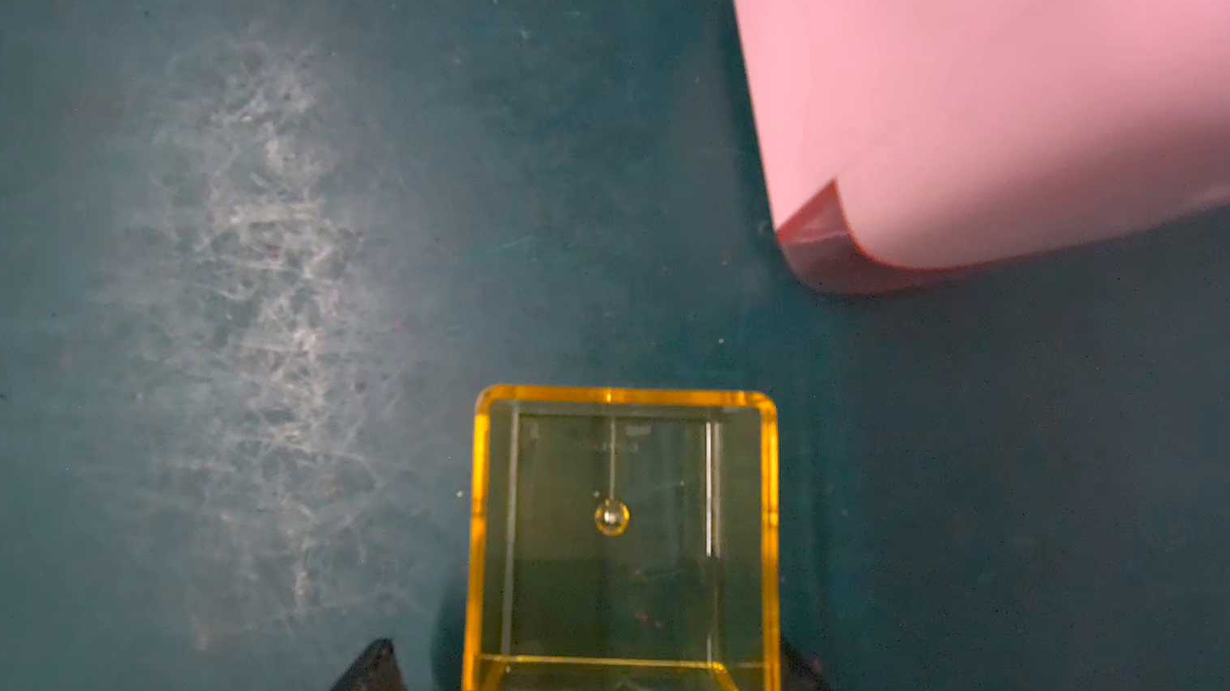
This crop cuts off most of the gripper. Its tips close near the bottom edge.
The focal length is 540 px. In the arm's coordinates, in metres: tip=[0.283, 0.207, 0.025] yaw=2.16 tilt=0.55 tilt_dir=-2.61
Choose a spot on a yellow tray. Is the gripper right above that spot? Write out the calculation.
Yellow tray: at (623, 542)
Spot straight below the gripper: (566, 646)
Offset right in the image ≈ 0.011 m
Offset up in the image ≈ 0.019 m
Image right, in the arm's axes = (cos(yaw), sin(yaw)) = (cos(2.16), sin(2.16)) = (-0.556, 0.831)
Image up, in the arm's axes = (-sin(yaw), cos(yaw)) = (-0.831, -0.556)
Move = offset right × image right + offset up × image up = 0.011 × (-0.556, 0.831) + 0.019 × (-0.831, -0.556) = (-0.022, -0.001) m
New position = tip + move = (0.283, 0.207) + (-0.022, -0.001) = (0.261, 0.206) m
Distance to move = √((-0.022)² + (-0.001)²) = 0.022 m
Lined up (within 0.02 m)? 0.022 ≥ 0.02, so no
